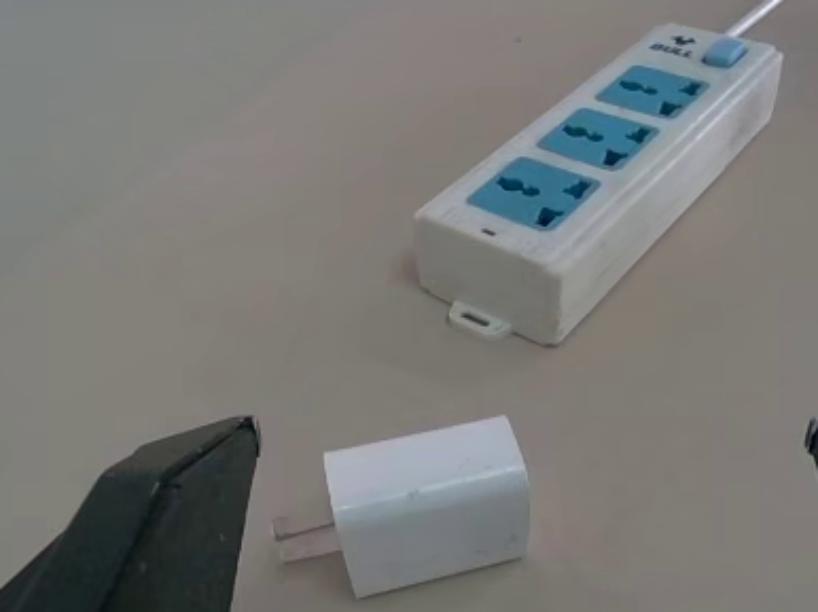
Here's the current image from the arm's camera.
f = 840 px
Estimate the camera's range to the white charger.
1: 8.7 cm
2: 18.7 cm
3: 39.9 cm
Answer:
2
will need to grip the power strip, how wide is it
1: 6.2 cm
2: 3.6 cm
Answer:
1
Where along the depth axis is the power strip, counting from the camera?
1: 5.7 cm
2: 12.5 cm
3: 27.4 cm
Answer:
3
